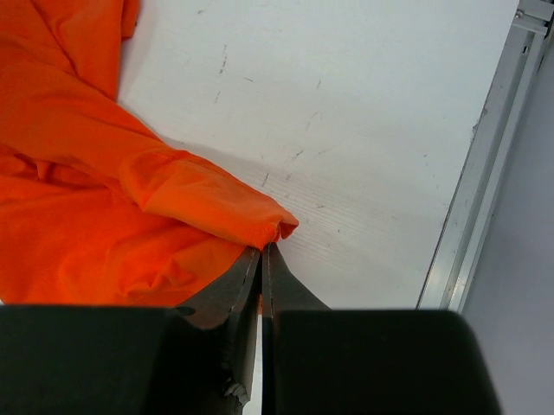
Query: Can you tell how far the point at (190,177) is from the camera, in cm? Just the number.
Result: 23.3
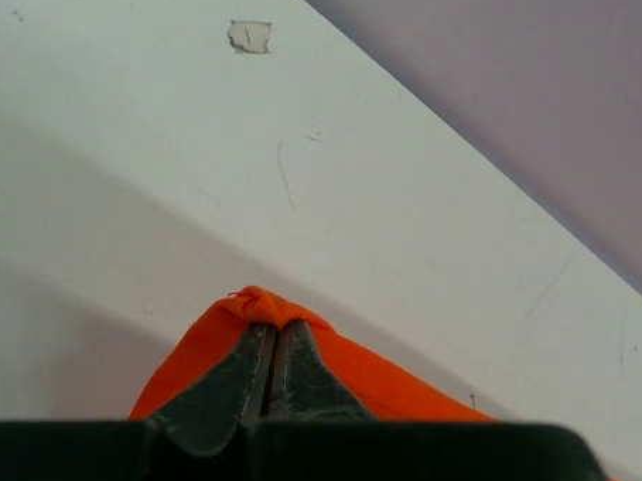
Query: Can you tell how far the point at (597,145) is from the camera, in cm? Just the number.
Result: 38.9
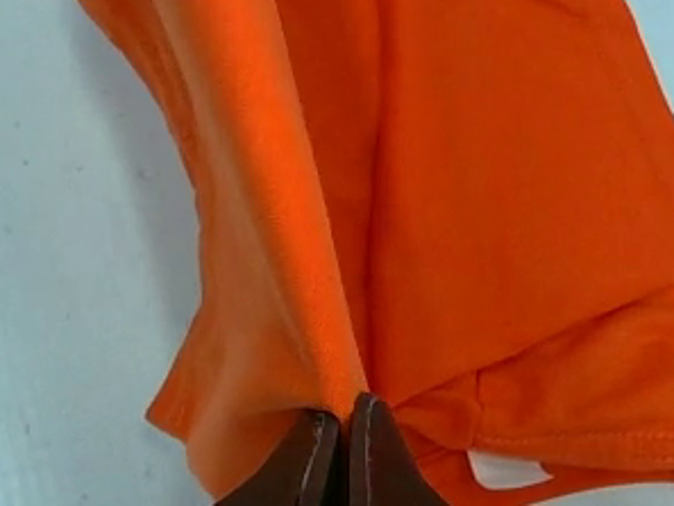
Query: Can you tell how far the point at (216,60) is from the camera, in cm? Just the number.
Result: 16.5
